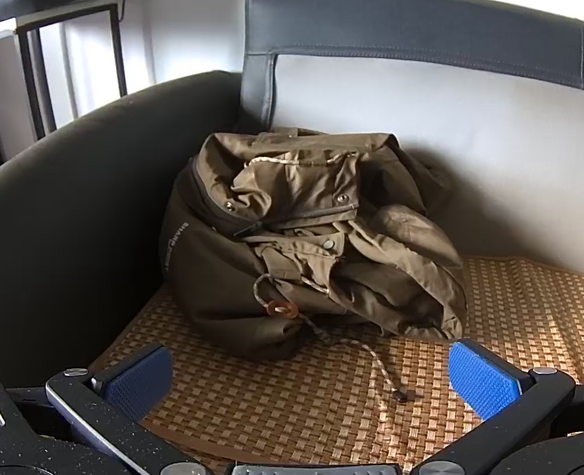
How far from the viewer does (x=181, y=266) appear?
0.531 m

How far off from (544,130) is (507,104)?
76 millimetres

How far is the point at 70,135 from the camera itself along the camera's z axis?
52.5cm

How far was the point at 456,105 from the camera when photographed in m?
0.645

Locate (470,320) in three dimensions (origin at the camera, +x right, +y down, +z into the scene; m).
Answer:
(0.235, 0.109, 0.545)

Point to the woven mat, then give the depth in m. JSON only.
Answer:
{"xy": [295, 407], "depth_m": 0.437}

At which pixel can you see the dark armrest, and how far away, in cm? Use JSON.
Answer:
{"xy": [1, 224], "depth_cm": 40.6}

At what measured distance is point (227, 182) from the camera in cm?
57.2

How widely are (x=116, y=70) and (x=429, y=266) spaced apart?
0.750 meters

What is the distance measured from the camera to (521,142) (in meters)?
0.631

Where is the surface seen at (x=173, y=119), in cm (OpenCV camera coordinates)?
(-18.4, -18.3, 65.5)

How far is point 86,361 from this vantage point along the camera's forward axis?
49.0 cm

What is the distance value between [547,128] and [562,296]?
0.875ft

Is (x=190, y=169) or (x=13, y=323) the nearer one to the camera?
(x=13, y=323)

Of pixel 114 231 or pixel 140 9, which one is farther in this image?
pixel 140 9

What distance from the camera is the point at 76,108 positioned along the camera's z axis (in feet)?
3.191

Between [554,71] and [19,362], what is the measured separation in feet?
2.722

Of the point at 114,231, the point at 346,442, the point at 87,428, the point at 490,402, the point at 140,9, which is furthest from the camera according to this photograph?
the point at 140,9

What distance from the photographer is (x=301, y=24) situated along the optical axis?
0.679 m
